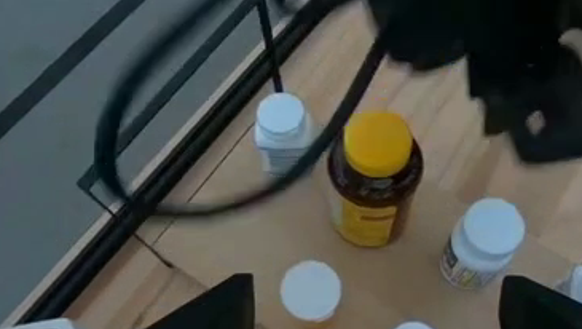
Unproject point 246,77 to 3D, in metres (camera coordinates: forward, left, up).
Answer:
(0.594, 0.048, 0.095)

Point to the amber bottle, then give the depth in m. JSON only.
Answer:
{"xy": [375, 181], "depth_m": 0.358}

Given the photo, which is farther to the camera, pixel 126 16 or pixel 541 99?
pixel 126 16

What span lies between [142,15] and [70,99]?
37.6 cm

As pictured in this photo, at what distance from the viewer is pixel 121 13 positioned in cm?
183.6

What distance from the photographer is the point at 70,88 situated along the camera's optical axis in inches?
67.77

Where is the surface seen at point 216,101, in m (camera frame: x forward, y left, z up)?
(0.590, 0.081, 0.068)

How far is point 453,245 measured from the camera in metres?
0.386

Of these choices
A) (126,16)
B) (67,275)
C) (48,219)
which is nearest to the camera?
(67,275)

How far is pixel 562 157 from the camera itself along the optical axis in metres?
0.226

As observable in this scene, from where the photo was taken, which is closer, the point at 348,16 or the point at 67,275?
the point at 67,275

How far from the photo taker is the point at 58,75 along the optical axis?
1.739 m

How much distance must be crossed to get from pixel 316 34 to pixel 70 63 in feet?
4.418

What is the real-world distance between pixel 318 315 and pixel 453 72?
350 millimetres

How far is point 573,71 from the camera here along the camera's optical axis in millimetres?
243

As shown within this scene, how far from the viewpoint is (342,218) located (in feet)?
1.402

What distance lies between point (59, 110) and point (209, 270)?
55.13 inches

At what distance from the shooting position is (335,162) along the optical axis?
0.378 metres
